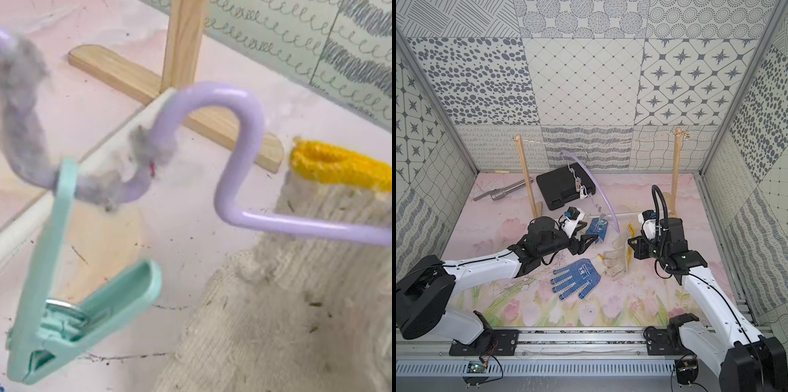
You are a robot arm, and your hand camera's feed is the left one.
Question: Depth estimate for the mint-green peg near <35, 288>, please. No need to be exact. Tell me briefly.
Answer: Estimated at 13 centimeters.

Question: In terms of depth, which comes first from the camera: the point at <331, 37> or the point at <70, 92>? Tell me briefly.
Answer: the point at <70, 92>

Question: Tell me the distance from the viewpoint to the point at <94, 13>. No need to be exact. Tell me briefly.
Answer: Depth: 60 centimeters.

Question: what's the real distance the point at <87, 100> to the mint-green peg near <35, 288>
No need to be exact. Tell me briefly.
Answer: Just about 36 centimeters.

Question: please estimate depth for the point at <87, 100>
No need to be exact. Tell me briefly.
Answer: The point at <87, 100> sits about 48 centimeters away.

